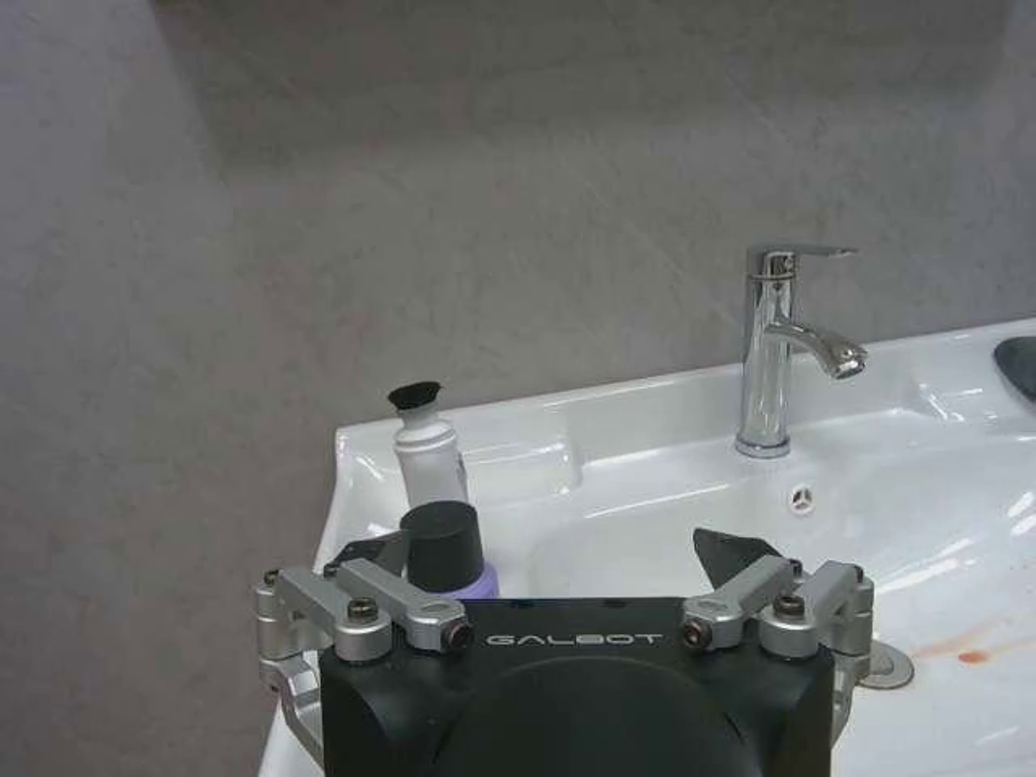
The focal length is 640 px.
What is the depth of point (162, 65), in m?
0.496
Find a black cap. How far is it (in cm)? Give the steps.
Position in the image: (408, 397)
Endpoints: (390, 402), (439, 389)
Size in the image = sqrt((439 - 390)**2 + (402 - 389)**2) = 51 px
Actual size ~ 3.0 cm
Depth = focal length * actual size / size in the image = 640 * 3.0 / 51 = 37.6 cm
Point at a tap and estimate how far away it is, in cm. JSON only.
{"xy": [771, 327], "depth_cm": 55.0}
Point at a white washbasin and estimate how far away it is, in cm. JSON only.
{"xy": [594, 481], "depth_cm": 58.3}
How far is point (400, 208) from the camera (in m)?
0.554
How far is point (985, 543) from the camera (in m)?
0.549
